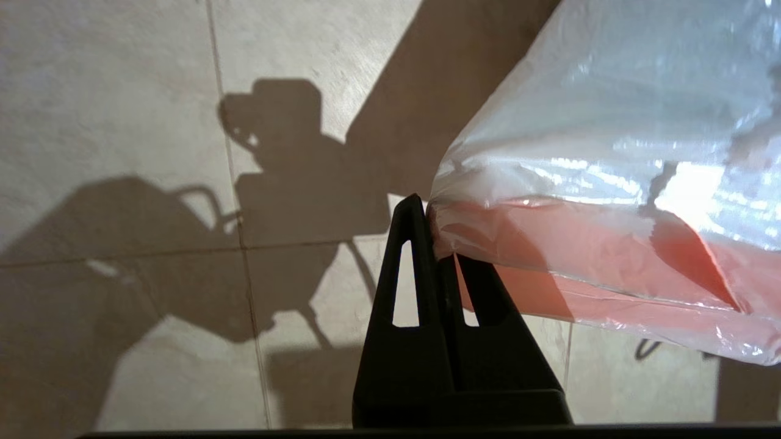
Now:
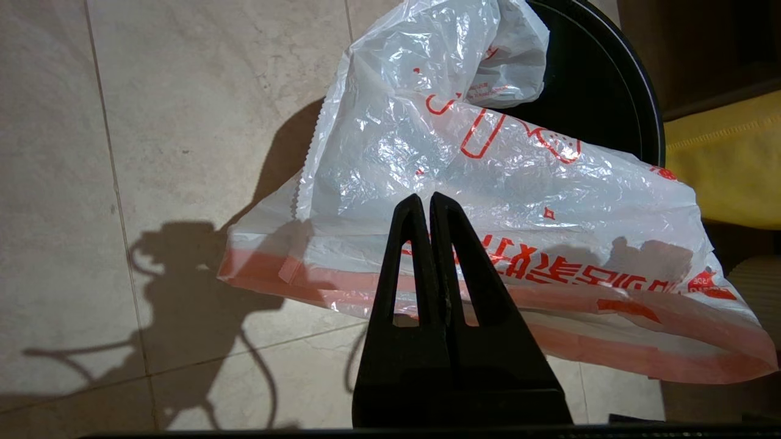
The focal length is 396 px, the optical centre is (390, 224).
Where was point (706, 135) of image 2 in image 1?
out of view
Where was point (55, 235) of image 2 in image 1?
[121, 27]
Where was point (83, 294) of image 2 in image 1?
[163, 124]
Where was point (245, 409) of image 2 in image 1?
[360, 312]
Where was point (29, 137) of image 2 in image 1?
out of view
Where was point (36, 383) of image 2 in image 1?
[113, 233]
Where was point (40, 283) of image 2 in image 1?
[108, 98]
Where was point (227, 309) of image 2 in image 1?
[349, 177]
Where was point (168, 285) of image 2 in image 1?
[272, 129]
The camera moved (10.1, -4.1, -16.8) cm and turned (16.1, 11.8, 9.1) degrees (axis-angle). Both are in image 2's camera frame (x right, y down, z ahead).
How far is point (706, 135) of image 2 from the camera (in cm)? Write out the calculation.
Same point in image 1: out of view, so can't triangulate
Depth ≈ 60.1 cm
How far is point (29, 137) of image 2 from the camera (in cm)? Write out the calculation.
Same point in image 1: out of view, so can't triangulate
Depth ≈ 42.7 cm
